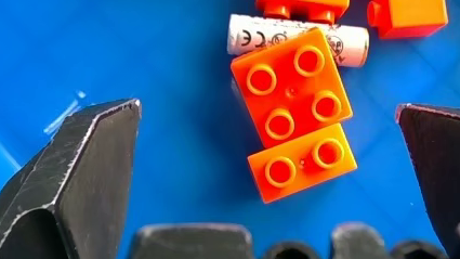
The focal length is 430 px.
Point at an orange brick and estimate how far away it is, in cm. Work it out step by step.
Location: (291, 96)
Opposite edges: (246, 105), (337, 70)
Apparent size = sqrt((337 - 246)^2 + (105 - 70)^2) = 97 px
Physical size: about 3.1 cm
Distance from the camera = focal length * physical size / apparent size = 430 * 3.1 / 97 = 13.7 cm
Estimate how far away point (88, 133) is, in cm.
7.3
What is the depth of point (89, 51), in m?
0.156
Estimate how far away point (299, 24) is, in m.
0.144
